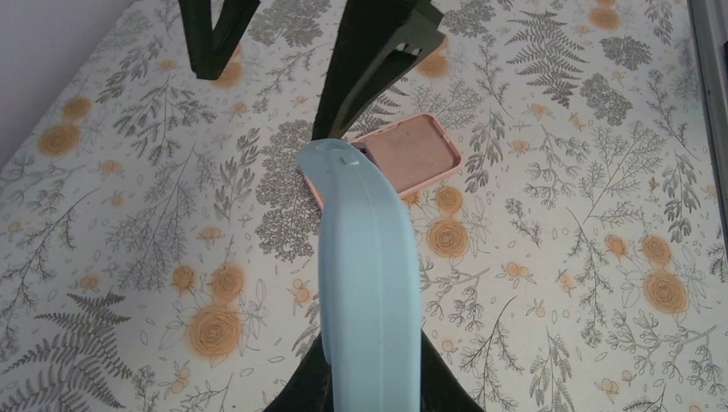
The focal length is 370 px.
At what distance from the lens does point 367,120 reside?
1.318 feet

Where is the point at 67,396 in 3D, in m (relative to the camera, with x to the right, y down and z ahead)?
(-0.232, 0.148, 0.286)

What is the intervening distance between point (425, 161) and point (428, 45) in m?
0.22

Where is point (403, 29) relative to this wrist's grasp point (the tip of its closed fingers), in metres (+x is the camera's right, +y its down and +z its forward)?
(0.012, -0.097, 0.038)

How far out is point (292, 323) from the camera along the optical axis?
31.4 cm

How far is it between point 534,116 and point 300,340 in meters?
0.34

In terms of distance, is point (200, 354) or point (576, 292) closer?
point (200, 354)

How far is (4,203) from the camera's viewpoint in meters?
0.35

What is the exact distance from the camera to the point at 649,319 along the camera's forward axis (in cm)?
32.6

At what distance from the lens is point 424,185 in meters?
0.37

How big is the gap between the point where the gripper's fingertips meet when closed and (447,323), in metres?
0.24

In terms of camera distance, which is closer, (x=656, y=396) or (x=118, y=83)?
(x=656, y=396)

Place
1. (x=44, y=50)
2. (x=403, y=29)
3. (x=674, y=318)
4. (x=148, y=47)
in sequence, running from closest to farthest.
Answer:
(x=403, y=29) < (x=674, y=318) < (x=44, y=50) < (x=148, y=47)

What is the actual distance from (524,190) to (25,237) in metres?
0.47

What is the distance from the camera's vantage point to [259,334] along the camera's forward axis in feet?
1.02

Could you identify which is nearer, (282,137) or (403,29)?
(403,29)

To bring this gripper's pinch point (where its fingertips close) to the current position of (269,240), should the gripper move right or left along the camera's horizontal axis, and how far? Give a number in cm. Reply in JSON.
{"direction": "left", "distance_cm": 9.0}

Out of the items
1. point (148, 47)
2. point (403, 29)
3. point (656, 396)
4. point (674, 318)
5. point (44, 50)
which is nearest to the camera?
point (403, 29)

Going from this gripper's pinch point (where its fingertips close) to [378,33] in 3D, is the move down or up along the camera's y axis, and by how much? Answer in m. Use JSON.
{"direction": "up", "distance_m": 0.096}

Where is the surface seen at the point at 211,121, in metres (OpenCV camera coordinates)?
(-0.164, -0.089, 0.394)

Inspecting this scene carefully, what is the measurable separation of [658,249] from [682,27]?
33.0 cm

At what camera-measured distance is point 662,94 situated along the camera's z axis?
17.06 inches

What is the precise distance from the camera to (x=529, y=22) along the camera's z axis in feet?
1.56

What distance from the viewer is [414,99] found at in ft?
1.36

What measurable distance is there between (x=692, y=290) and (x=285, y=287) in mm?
372

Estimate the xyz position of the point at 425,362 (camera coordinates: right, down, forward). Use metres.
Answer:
(0.011, 0.028, 0.067)

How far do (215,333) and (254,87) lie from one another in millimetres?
262
